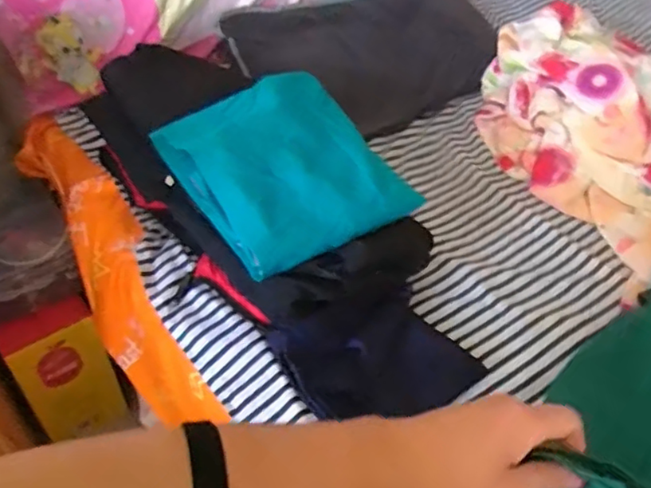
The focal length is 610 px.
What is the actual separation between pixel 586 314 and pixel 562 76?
440 mm

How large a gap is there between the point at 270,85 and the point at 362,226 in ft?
0.820

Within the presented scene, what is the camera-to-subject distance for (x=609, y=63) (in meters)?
1.050

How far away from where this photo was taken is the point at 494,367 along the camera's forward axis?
0.776 m

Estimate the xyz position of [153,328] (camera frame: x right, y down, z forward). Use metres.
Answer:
(-0.235, 0.115, 0.837)

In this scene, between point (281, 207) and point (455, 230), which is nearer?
point (281, 207)

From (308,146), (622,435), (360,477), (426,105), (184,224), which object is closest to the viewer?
(360,477)

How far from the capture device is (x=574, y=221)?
1.005 metres

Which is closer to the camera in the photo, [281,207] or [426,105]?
[281,207]

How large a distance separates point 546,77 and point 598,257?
0.347 metres

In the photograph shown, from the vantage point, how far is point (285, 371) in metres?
0.735

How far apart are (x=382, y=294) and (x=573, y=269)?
1.112 ft

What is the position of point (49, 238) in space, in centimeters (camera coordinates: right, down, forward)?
(-45.9, -1.0, 101.6)

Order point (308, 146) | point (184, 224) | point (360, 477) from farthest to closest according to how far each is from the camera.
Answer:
point (184, 224) → point (308, 146) → point (360, 477)

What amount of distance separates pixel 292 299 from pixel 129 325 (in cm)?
30.1

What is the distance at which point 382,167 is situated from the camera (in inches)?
31.32

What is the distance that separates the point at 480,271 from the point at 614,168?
0.330m

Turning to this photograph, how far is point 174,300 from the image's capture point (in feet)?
2.718

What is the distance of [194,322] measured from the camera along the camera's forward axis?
31.74 inches

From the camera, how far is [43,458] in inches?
12.66

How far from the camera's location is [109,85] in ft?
3.291

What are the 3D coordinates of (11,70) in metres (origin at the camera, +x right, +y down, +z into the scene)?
(-0.520, -0.288, 1.001)
